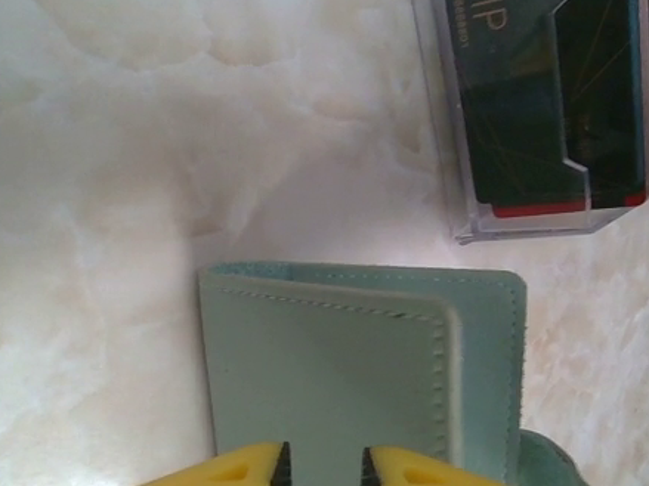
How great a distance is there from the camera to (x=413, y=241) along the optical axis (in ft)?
0.688

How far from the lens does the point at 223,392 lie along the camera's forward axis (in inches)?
5.88

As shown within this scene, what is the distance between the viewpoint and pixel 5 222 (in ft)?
0.391

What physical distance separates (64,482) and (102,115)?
8.5 centimetres

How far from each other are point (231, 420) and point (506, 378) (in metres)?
0.071

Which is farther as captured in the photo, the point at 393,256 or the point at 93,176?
the point at 393,256

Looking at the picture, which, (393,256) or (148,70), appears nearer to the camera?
(148,70)

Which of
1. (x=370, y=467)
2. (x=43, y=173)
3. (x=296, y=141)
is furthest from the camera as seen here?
(x=296, y=141)

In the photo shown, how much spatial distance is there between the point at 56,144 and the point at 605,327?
317 mm

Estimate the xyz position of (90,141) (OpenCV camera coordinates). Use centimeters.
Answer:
(-5.2, -2.3, 13.0)

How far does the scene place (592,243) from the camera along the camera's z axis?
1.031ft

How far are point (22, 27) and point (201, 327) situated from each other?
80 mm

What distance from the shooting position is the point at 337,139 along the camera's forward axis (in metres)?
0.180

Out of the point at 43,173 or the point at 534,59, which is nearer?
the point at 43,173

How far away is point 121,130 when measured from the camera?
0.134 metres

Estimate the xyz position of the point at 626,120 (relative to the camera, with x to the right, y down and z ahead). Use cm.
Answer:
(9.9, -4.0, 19.0)

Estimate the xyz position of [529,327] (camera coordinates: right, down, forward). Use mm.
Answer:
(98, 40, 275)

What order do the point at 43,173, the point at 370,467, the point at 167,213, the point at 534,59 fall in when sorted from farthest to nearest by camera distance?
the point at 534,59, the point at 167,213, the point at 43,173, the point at 370,467

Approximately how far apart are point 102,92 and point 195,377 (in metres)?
0.075

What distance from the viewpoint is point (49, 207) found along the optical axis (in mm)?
125

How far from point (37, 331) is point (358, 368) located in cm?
7.0

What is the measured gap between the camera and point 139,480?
0.475ft

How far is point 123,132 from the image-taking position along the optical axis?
0.441ft
